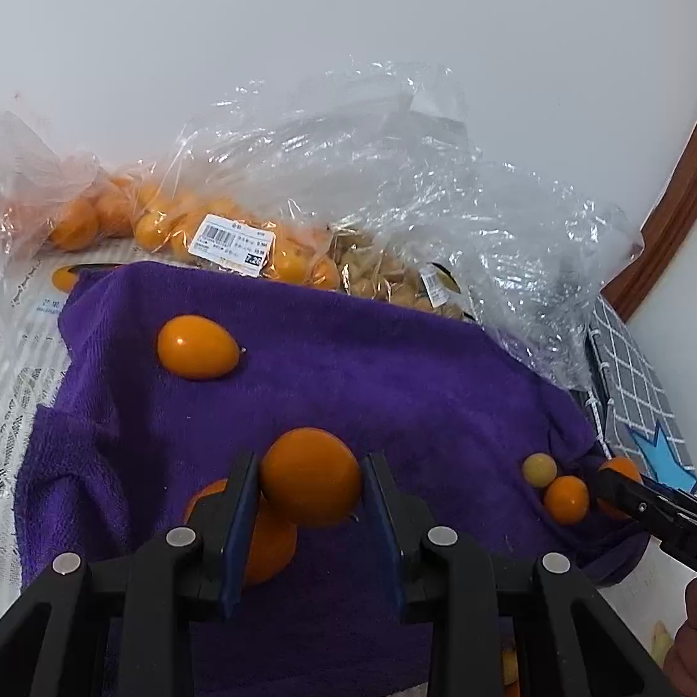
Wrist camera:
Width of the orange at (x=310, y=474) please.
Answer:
Just about 0.032 m.
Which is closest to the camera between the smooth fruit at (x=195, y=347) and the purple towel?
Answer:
Should be the purple towel.
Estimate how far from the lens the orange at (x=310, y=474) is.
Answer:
I'd estimate 0.111 m.
